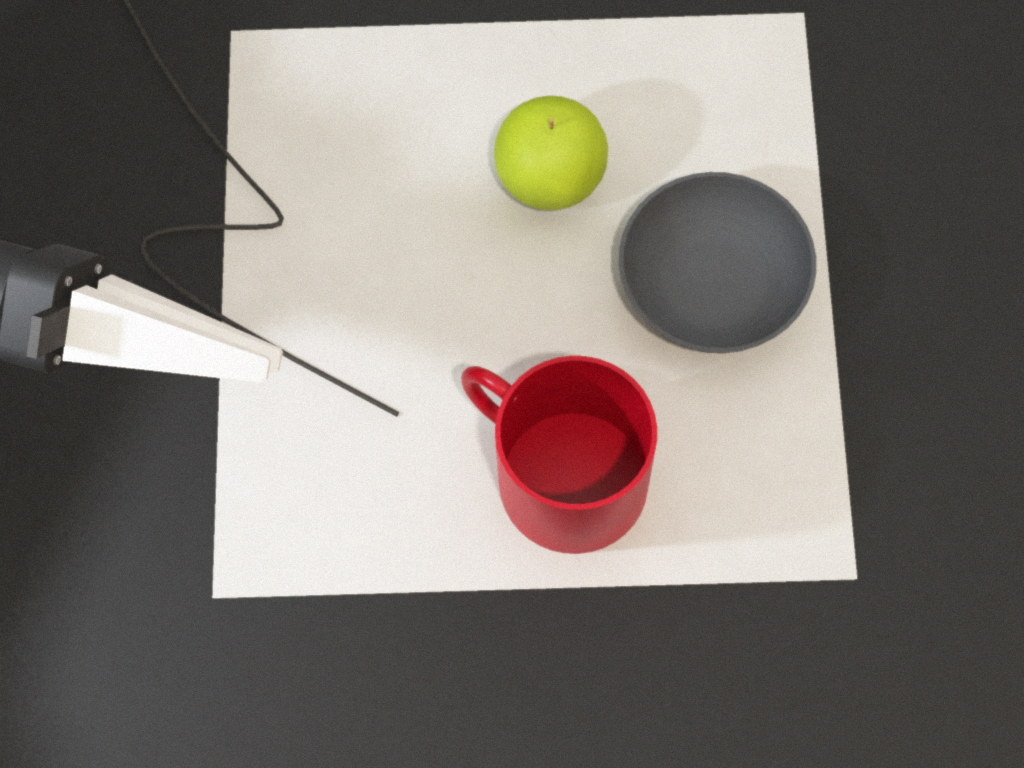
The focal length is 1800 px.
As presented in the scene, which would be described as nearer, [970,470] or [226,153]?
[970,470]

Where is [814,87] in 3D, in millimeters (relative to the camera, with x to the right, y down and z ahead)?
(198, -194, 1178)

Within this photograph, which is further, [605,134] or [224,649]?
[605,134]

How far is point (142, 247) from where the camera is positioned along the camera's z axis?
1.142 metres

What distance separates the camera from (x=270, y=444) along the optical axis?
109.9 cm

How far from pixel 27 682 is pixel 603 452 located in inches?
14.39

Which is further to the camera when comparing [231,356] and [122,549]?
[122,549]

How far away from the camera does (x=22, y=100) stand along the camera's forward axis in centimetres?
118.5

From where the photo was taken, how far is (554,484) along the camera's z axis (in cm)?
108.3

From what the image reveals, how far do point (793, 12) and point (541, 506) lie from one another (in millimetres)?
412

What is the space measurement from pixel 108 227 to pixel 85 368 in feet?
0.317

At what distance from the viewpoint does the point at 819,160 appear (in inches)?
45.65

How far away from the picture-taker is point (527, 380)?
101.5 centimetres

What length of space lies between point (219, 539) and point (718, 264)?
35.2cm

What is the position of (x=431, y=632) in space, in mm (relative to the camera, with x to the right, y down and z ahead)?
(-47, 146, 1058)

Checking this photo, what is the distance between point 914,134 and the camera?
3.822 feet

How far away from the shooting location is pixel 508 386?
1022 millimetres
